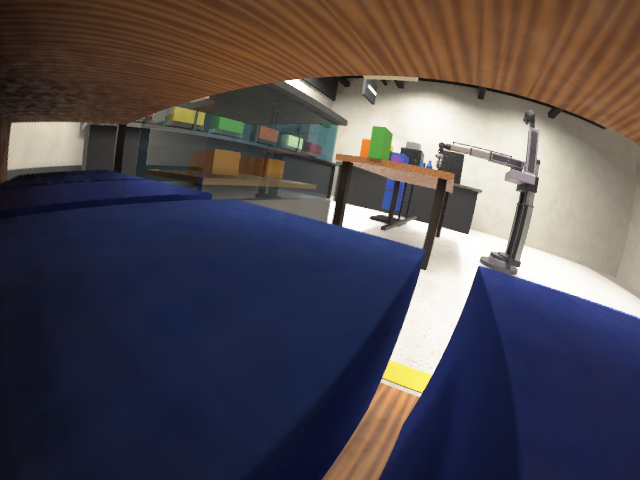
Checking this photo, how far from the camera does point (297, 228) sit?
24.7cm

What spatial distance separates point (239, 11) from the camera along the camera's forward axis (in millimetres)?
249

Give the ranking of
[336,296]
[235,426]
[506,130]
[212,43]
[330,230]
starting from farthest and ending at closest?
[506,130], [212,43], [330,230], [336,296], [235,426]

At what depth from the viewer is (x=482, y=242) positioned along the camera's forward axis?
154.83 inches

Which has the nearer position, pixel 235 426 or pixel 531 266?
pixel 235 426

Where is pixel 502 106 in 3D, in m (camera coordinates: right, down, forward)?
(5.027, -3.677, 4.894)

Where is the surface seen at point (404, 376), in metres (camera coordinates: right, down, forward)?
(0.263, 0.425, 0.668)

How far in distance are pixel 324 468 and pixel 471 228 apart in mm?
7138

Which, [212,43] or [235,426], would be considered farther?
[212,43]

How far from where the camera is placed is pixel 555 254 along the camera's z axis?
4.697 metres

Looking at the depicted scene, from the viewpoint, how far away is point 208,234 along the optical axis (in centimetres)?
17.8

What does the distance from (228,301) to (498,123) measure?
302.39 inches

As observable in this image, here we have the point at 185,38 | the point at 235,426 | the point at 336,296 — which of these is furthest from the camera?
the point at 185,38

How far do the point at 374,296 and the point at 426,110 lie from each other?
25.020 feet

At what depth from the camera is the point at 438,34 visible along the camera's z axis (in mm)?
241

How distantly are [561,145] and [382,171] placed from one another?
6.510 metres

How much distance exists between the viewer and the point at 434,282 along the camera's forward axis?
61.19 inches

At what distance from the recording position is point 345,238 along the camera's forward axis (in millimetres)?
239

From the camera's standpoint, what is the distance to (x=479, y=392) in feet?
0.289

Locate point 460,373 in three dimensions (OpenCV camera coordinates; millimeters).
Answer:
(99, 94, 139)

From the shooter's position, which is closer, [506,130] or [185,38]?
[185,38]

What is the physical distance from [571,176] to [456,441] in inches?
318.95

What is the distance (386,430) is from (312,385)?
1.653 feet
